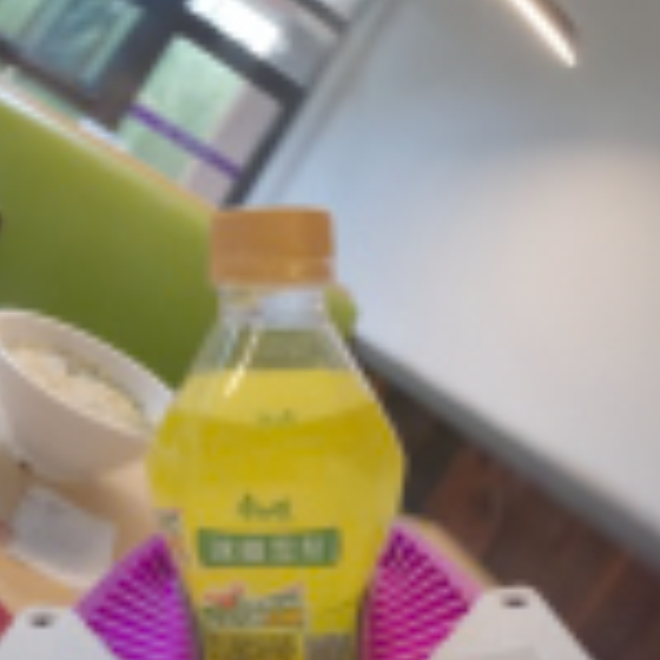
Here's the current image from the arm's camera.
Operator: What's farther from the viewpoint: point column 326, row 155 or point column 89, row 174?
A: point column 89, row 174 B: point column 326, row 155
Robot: B
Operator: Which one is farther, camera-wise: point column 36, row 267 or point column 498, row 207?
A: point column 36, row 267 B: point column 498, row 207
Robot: B
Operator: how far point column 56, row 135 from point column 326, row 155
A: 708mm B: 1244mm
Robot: B
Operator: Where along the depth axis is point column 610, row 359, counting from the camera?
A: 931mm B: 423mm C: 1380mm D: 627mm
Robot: A
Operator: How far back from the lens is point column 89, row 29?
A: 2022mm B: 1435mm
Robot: A
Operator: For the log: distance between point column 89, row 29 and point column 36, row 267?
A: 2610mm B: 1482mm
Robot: B
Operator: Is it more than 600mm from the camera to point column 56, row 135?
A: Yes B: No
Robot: A
